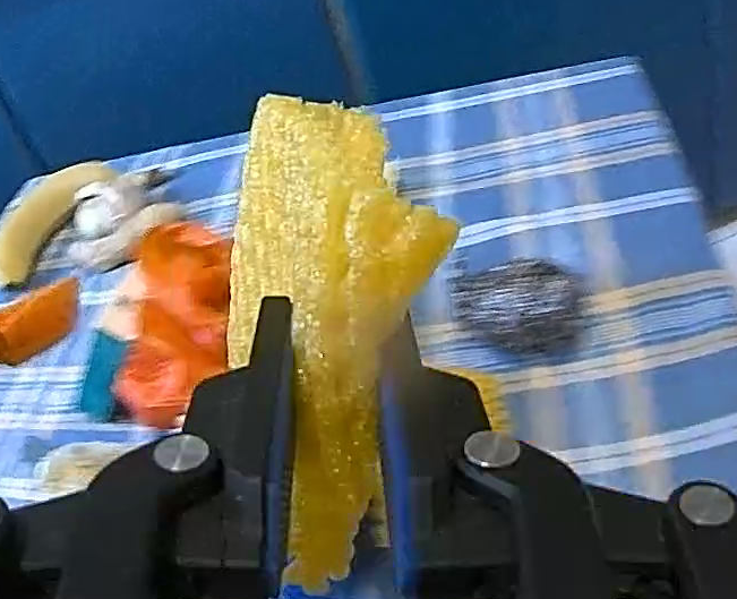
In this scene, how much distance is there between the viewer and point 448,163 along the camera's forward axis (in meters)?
0.441

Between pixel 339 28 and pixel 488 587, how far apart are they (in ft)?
2.303

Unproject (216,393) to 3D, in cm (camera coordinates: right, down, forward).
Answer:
(-2.1, 1.4, 9.6)

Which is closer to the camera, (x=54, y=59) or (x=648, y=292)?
(x=648, y=292)

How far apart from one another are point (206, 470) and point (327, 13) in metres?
0.682

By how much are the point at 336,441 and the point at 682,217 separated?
11.95 inches

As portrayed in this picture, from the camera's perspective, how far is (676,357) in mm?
292

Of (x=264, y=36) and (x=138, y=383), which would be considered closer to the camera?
(x=138, y=383)

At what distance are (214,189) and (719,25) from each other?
27.34 inches

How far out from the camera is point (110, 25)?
0.644 metres

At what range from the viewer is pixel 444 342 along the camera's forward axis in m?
0.340

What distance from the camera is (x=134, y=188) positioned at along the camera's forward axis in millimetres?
486

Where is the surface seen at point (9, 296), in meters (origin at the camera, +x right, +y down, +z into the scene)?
(-0.264, 0.008, 0.470)

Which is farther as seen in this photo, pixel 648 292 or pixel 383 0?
pixel 383 0

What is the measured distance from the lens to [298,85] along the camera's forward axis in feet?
2.395

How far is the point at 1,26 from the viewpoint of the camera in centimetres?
61.8

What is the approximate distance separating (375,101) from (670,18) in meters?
0.392

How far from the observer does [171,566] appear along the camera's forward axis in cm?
6.8

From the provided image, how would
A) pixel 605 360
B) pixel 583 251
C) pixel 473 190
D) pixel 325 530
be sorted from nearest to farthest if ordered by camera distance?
pixel 325 530
pixel 605 360
pixel 583 251
pixel 473 190

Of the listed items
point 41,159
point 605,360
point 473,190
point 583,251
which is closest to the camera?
point 605,360

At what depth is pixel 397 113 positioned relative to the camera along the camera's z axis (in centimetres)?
50.4

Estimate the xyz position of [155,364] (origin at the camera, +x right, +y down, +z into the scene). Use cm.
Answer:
(-9.3, 3.1, 29.8)

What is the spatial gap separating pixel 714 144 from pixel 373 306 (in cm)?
96.9
